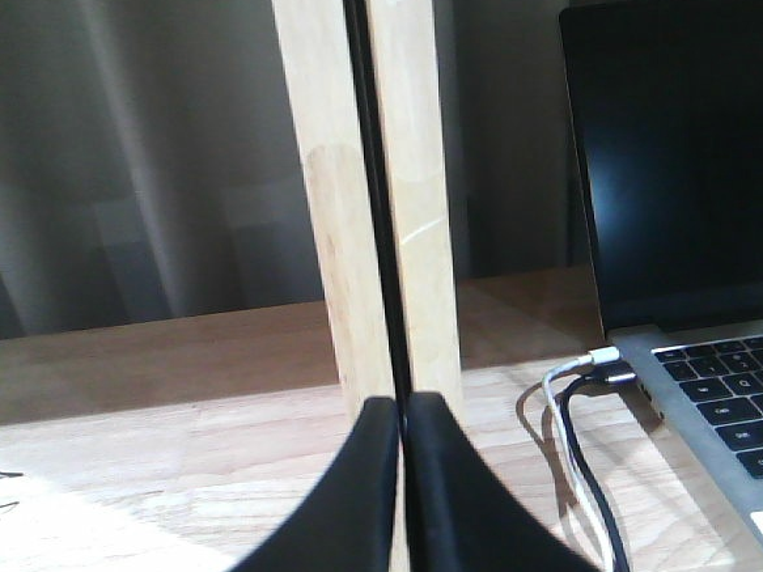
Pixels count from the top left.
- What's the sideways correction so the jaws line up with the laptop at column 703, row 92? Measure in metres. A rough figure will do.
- right 0.20 m
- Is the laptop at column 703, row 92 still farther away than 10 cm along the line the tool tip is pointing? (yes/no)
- yes
